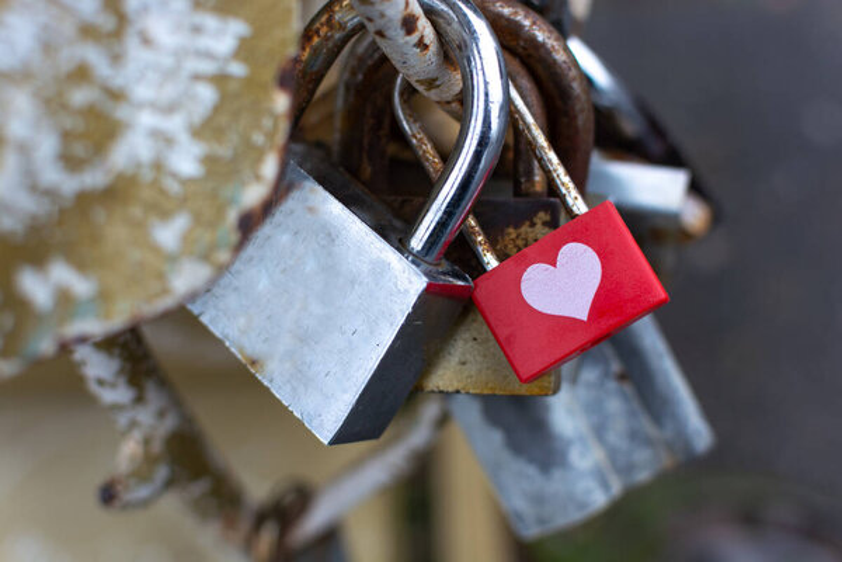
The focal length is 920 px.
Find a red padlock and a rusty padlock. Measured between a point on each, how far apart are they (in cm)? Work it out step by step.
Red padlock: at (566, 280), depth ≈ 22.6 cm
Rusty padlock: at (494, 215), depth ≈ 25.0 cm
Offset across the image ≈ 2.3 cm
Depth offset = 25.0 - 22.6 = 2.4 cm
Straight-line distance = sqrt(offset across the image^2 + depth offset^2) = sqrt(2.3^2 + 2.4^2) = 3.3 cm
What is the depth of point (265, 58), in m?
0.188
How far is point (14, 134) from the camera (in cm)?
17.5
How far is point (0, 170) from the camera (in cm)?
17.5
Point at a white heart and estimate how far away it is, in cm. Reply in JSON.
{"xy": [564, 283], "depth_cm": 22.6}
